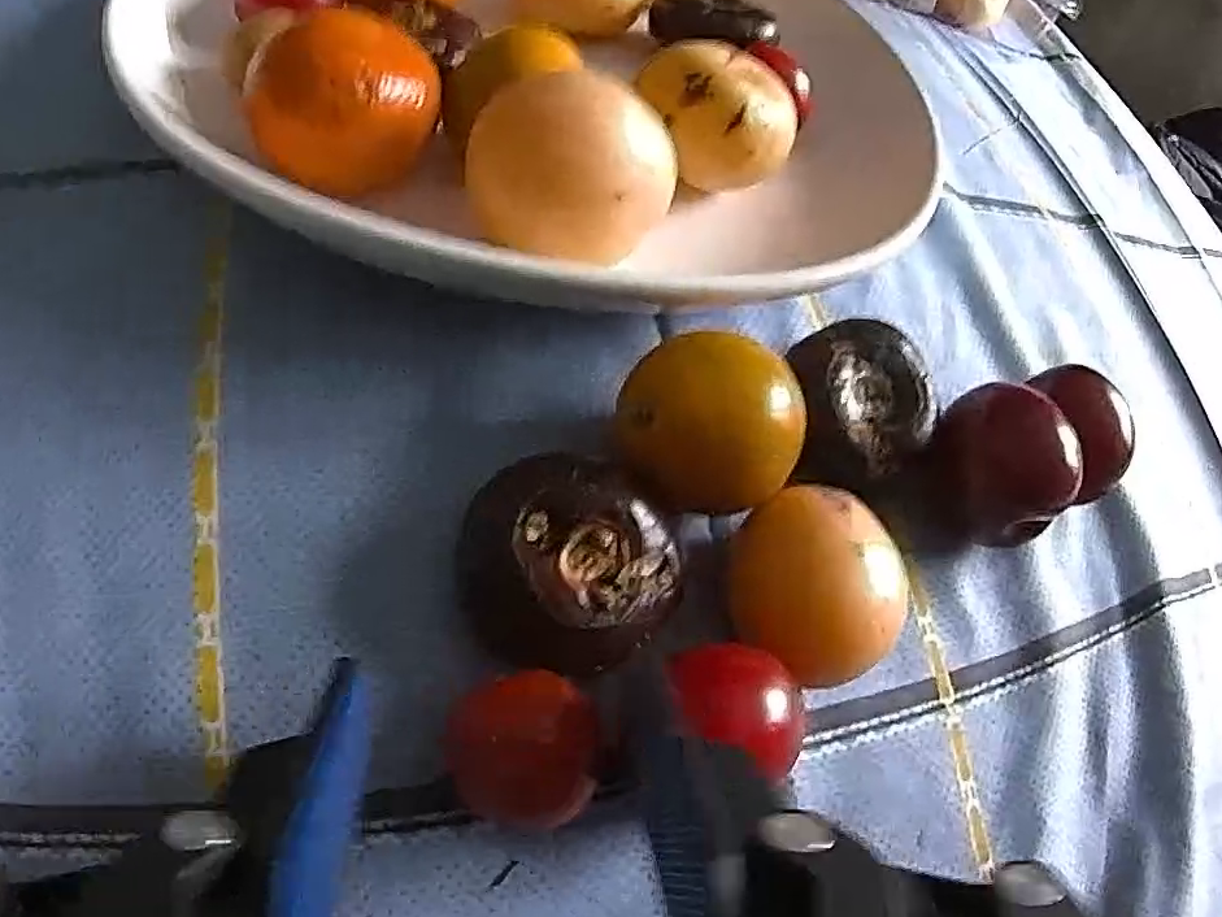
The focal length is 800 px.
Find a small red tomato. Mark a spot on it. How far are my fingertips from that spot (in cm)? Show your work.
Where the fingertips would meet: at (499, 685), depth ≈ 13.1 cm
Small red tomato: at (523, 747), depth ≈ 12.1 cm
Forward = object depth - fingertip depth = 12.1 - 13.1 = -1.0 cm
Right of the fingertips ≈ 0.4 cm
Down from the fingertips ≈ 0.8 cm
Straight-line distance = sqrt(forward^2 + right^2 + down^2) = sqrt((-1.0)^2 + 0.4^2 + 0.8^2) = 1.3 cm
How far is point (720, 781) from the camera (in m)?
0.089
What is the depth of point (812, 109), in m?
0.236
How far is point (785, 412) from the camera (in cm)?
14.7
